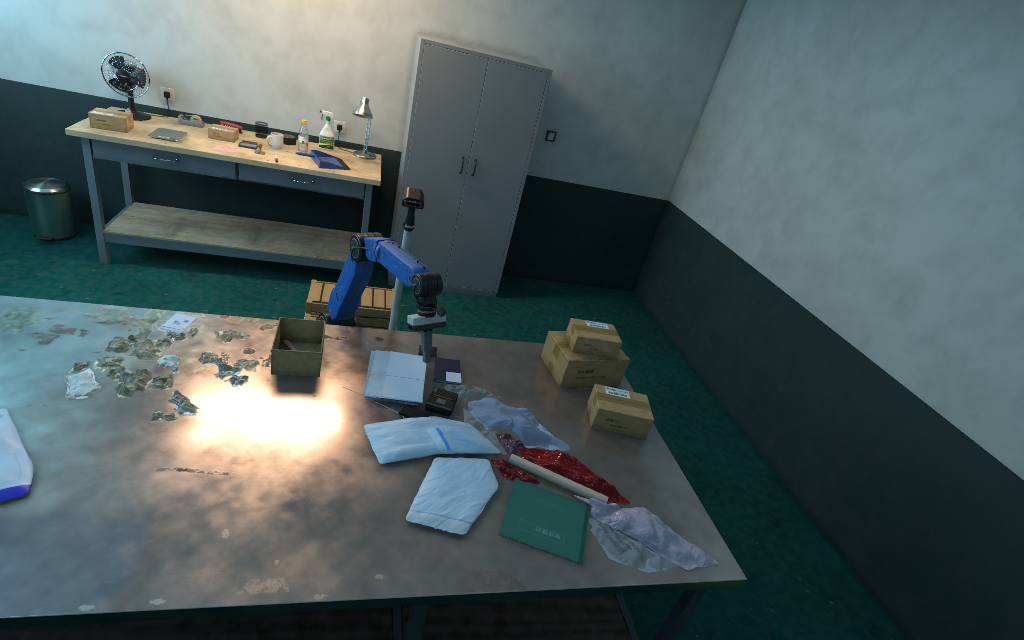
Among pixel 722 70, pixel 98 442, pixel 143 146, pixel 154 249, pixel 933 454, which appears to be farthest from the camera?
pixel 722 70

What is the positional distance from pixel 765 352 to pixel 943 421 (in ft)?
3.83

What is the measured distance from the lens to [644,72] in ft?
13.97

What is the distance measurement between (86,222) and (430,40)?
2924 millimetres

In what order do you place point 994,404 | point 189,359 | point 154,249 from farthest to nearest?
point 154,249
point 994,404
point 189,359

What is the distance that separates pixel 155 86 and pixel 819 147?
4368 mm

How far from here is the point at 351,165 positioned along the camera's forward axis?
3.79m

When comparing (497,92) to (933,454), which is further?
(497,92)

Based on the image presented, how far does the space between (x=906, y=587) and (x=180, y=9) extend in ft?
17.27

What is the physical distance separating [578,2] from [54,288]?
3.94 m

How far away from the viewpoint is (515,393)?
213.6 centimetres

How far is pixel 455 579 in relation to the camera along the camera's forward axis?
4.579 ft

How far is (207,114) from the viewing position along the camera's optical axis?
12.522 feet

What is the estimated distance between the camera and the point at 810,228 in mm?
3334

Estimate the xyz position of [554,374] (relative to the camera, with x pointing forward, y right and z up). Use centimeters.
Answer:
(228.5, 18.0, -23.1)

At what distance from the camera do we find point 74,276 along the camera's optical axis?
11.306ft

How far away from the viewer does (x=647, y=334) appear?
15.187ft

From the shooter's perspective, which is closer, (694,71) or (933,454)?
(933,454)

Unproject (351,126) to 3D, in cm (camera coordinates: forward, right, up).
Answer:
(404.4, -120.4, 145.1)

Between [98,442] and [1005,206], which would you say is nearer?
[98,442]

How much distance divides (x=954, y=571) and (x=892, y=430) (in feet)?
2.12

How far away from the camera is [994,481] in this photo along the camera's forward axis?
2.27 meters

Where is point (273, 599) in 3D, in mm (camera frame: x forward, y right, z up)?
(1247, -552, -646)
